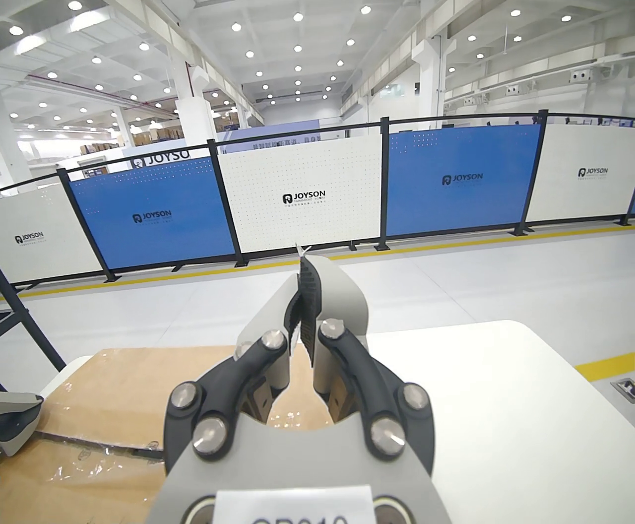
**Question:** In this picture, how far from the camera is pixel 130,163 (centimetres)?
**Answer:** Around 206.9 cm.

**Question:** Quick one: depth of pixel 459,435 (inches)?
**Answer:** Around 12.3 in.

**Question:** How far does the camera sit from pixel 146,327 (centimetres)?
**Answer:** Around 173.3 cm.

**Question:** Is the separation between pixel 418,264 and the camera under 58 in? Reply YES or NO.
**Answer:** NO.

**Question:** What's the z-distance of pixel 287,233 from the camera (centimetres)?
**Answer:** Around 234.4 cm.

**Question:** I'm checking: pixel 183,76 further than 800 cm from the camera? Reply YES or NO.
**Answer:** NO.

